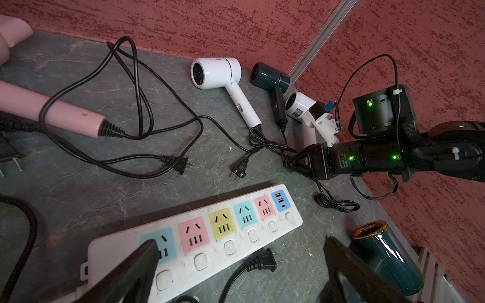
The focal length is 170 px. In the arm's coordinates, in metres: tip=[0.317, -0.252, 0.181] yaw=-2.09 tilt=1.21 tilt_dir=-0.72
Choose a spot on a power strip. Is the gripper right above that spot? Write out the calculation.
Power strip: at (209, 237)
Spot straight below the gripper: (183, 275)
Error right in the picture ≈ 0.026 m
Error up in the picture ≈ 0.040 m
Picture right, in the arm's axes = (cos(yaw), sin(yaw)) = (cos(-2.09), sin(-2.09)) = (-0.496, -0.868)
Picture up, in the arm's axes = (-sin(yaw), cos(yaw)) = (0.868, -0.496)
Move = error right * picture right + error up * picture up = 0.026 * (-0.496, -0.868) + 0.040 * (0.868, -0.496) = (0.022, -0.042) m
Goal = tip + move = (0.317, -0.252) + (0.022, -0.042) = (0.339, -0.294) m
Distance to move = sqrt(0.022^2 + (-0.042)^2) = 0.047 m
Lined up (within 0.02 m)? 0.047 >= 0.02, so no
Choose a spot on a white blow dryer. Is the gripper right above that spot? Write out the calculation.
White blow dryer: at (214, 73)
Spot straight below the gripper: (183, 275)
Error right in the picture ≈ -0.011 m, ignoring height (the point only appears right of the landing spot because of the viewpoint)
Error up in the picture ≈ 0.364 m
Picture right, in the arm's axes = (cos(yaw), sin(yaw)) = (cos(-2.09), sin(-2.09)) = (-0.496, -0.868)
Picture up, in the arm's axes = (-sin(yaw), cos(yaw)) = (0.868, -0.496)
Move = error right * picture right + error up * picture up = -0.011 * (-0.496, -0.868) + 0.364 * (0.868, -0.496) = (0.321, -0.171) m
Goal = tip + move = (0.317, -0.252) + (0.321, -0.171) = (0.638, -0.423) m
Distance to move = sqrt(0.321^2 + (-0.171)^2) = 0.364 m
Lined up (within 0.02 m)? 0.364 >= 0.02, so no
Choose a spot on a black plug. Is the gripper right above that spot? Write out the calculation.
Black plug: at (240, 167)
Spot straight below the gripper: (183, 275)
Error right in the picture ≈ 0.077 m
Error up in the picture ≈ 0.167 m
Picture right, in the arm's axes = (cos(yaw), sin(yaw)) = (cos(-2.09), sin(-2.09)) = (-0.496, -0.868)
Picture up, in the arm's axes = (-sin(yaw), cos(yaw)) = (0.868, -0.496)
Move = error right * picture right + error up * picture up = 0.077 * (-0.496, -0.868) + 0.167 * (0.868, -0.496) = (0.107, -0.150) m
Goal = tip + move = (0.317, -0.252) + (0.107, -0.150) = (0.424, -0.402) m
Distance to move = sqrt(0.107^2 + (-0.150)^2) = 0.184 m
Lined up (within 0.02 m)? 0.184 >= 0.02, so no
